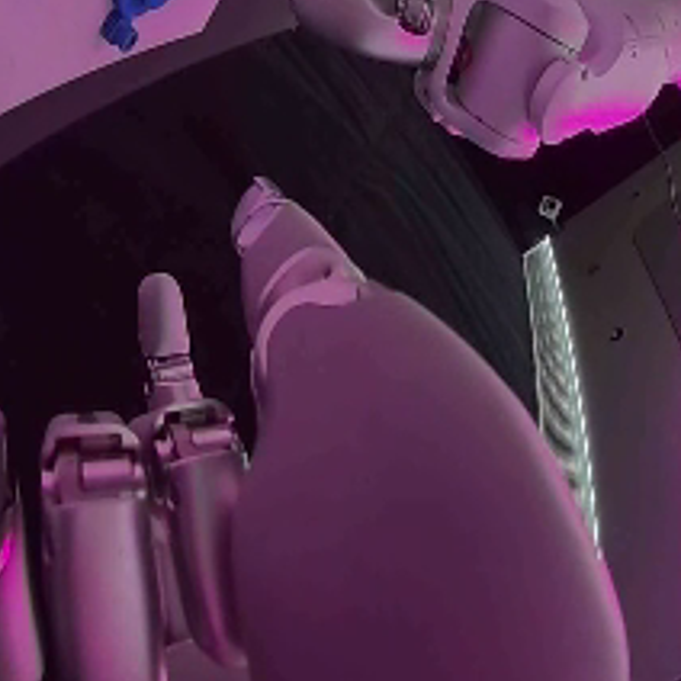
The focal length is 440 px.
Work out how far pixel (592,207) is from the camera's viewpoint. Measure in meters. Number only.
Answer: 2.583
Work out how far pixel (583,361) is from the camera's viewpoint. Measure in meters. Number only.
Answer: 1.908
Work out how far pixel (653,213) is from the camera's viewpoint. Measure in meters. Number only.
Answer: 2.064
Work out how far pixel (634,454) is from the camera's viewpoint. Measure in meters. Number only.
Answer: 1.409
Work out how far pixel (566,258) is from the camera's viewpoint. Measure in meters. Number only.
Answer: 2.505
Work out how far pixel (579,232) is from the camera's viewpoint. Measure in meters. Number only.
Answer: 2.555
